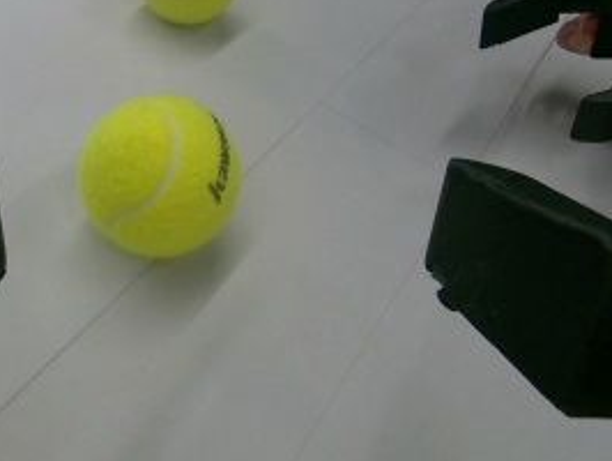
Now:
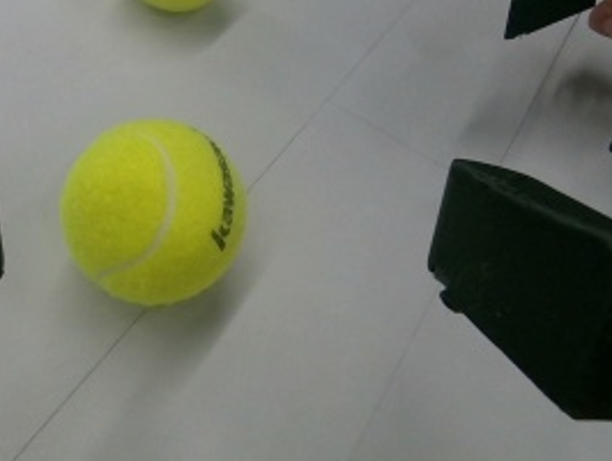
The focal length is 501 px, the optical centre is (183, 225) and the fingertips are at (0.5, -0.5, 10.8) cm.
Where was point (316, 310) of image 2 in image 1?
[304, 275]
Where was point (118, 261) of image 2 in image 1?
[127, 205]
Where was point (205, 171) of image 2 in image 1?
[206, 133]
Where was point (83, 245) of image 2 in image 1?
[97, 193]
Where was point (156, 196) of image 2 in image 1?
[162, 149]
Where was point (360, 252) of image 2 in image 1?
[346, 229]
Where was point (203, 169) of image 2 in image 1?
[204, 131]
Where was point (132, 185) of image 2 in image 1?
[142, 139]
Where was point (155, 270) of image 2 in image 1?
[159, 215]
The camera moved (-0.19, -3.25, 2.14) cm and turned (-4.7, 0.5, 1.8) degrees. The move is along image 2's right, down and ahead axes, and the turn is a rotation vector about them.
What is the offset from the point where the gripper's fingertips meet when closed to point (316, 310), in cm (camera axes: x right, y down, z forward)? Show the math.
In image 1: (304, 275)
Lens distortion: small
Without the rotation = (304, 275) rotated by (4.7, -0.5, -1.8) degrees = (300, 230)
Shift in y = 230 - 310 = -80 px
Pixels from centre = 230 - 225 = 5 px
Depth = (focal length * move down - pixels from centre * move ahead) / shift = (501 * (-3.25) - 5 * 2.14) / (-80) = (-1628.25 - 10.7) / (-80) = -1638.95 / (-80) = 20.5 cm
Right of the camera = (x - centre x) * depth / focal length = (316 - 183) * 20.5 / 501 = 5.4 cm
Down from the camera = (y - centre y) * depth / focal length = (310 - 225) * 20.5 / 501 = 3.5 cm
From the fingertips = (right, down, depth) - fingertips = (5.4, 3.5, 20.5) - (0.5, -0.5, 10.8) = (4.9, 4.0, 9.7) cm
Is that point where the fingertips would close? no
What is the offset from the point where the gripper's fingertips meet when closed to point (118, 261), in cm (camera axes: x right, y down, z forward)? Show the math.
In image 1: (127, 205)
Lens distortion: small
Without the rotation = (127, 205) rotated by (4.7, -0.5, -1.8) degrees = (121, 165)
Shift in y = 165 - 261 = -96 px
Pixels from centre = 165 - 225 = -60 px
Depth = (focal length * move down - pixels from centre * move ahead) / shift = (501 * (-3.25) - (-60) * 2.14) / (-96) = (-1628.25 - (-128.4)) / (-96) = -1499.85 / (-96) = 15.6 cm
Right of the camera = (x - centre x) * depth / focal length = (118 - 183) * 15.6 / 501 = -2.0 cm
Down from the camera = (y - centre y) * depth / focal length = (261 - 225) * 15.6 / 501 = 1.1 cm
From the fingertips = (right, down, depth) - fingertips = (-2.0, 1.1, 15.6) - (0.5, -0.5, 10.8) = (-2.5, 1.6, 4.8) cm
Is that point where the fingertips would close? no
